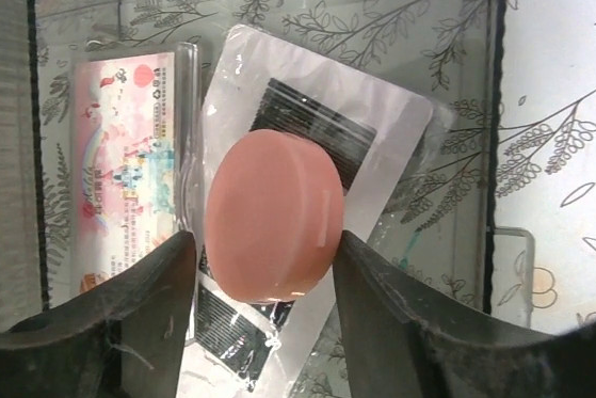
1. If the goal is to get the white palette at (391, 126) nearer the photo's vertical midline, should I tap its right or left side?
Right
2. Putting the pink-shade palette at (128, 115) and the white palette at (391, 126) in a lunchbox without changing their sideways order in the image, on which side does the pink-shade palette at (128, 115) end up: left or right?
Left
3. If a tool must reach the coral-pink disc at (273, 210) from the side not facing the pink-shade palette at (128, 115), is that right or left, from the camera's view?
Right
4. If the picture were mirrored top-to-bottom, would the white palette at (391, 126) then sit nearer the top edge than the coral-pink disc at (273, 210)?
No
